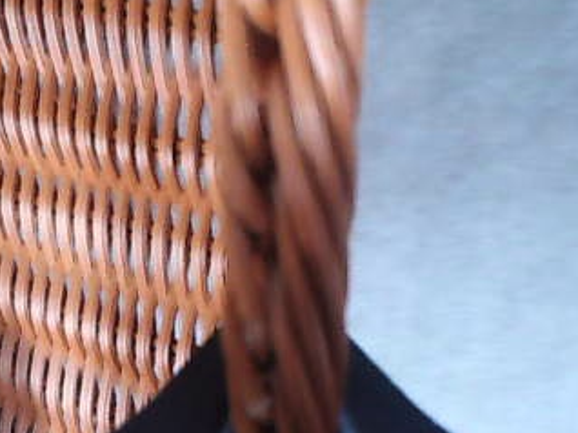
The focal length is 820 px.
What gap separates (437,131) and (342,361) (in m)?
0.202

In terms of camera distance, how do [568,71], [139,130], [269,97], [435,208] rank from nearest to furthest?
[269,97]
[139,130]
[568,71]
[435,208]

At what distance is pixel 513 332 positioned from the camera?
0.988ft

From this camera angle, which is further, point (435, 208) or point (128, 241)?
point (435, 208)

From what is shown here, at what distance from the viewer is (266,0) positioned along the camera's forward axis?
8.4 cm

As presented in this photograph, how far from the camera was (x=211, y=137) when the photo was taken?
172mm

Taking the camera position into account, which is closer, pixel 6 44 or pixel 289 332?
pixel 289 332

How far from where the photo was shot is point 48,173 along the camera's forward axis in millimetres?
193

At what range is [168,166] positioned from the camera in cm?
17.8

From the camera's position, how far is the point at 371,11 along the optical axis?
27.9 centimetres

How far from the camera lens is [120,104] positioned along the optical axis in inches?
7.13

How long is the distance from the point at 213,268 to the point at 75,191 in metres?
0.039

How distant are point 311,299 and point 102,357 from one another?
0.384 feet

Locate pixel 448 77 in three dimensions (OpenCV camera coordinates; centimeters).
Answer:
(5.5, -4.8, 27.9)

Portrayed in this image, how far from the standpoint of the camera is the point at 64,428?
203 millimetres

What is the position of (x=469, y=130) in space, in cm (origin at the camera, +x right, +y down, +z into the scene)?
(6.3, -3.0, 28.3)

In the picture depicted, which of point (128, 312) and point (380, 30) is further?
point (380, 30)

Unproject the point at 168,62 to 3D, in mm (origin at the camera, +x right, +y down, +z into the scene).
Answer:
(-26, -33, 174)

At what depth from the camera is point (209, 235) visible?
178 mm

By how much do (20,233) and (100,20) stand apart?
0.187ft

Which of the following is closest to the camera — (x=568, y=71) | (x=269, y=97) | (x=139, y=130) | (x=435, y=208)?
(x=269, y=97)

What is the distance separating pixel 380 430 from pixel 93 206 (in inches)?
4.51

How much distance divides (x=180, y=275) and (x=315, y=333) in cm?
9.5
